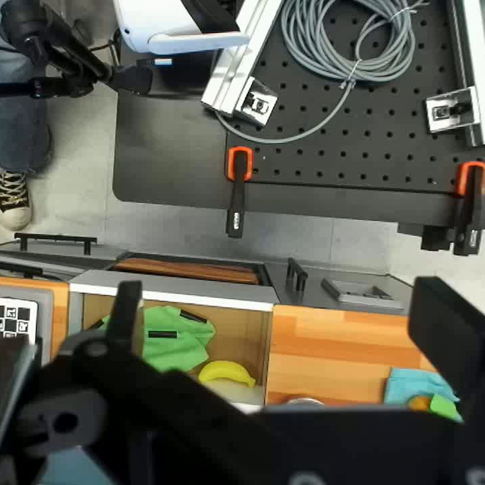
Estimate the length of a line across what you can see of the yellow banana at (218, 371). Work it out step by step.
Real span ≈ 8.3 cm
Opposite edges: (201, 370), (249, 374)
Apparent span = √((249 − 201)² + (374 − 370)²) = 48 px
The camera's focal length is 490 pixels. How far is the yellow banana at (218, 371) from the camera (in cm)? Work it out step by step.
Distance = focal length × real span ÷ apparent span = 490 × 8.3 ÷ 48 = 84.7 cm
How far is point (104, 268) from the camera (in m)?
1.034
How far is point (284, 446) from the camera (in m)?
0.076
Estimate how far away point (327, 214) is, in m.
0.599
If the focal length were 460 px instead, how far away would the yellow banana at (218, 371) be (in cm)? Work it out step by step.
Distance = focal length × real span ÷ apparent span = 460 × 8.3 ÷ 48 = 79.5 cm
